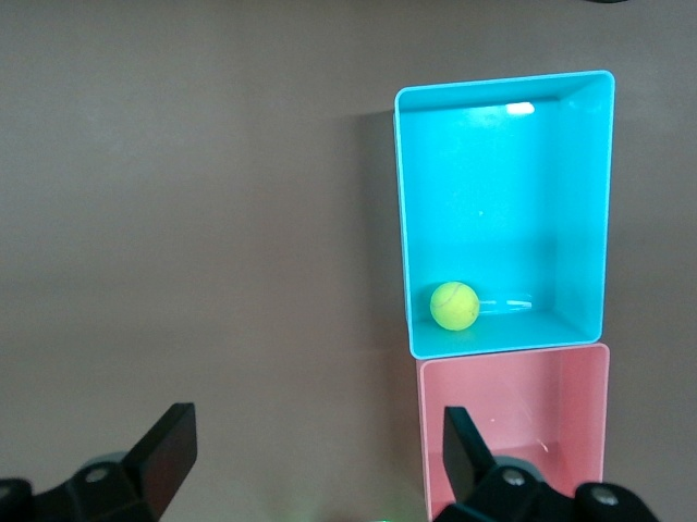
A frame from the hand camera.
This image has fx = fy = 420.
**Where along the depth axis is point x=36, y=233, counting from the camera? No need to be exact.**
579 millimetres

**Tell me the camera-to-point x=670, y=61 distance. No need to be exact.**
541 millimetres

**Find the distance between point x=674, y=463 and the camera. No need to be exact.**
668 millimetres

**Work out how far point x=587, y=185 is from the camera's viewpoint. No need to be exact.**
514 millimetres

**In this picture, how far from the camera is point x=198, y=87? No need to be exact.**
541 millimetres

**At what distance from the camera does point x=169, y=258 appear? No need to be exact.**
589 millimetres

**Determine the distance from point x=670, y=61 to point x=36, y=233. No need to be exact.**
878 millimetres

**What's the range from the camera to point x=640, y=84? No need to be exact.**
546 millimetres

